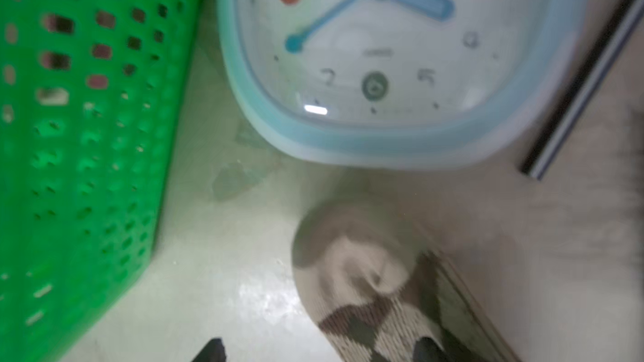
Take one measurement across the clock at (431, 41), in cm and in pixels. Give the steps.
Physical size: about 9.6 cm
Opposite edges: (221, 41), (576, 41)
Size in pixels = 576 - 221 = 355 px
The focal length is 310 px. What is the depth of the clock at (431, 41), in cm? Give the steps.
Depth = focal length * physical size / size in pixels = 310 * 9.6 / 355 = 8.4 cm
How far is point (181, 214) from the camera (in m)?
0.150
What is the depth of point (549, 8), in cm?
7.3
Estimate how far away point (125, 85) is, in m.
0.092
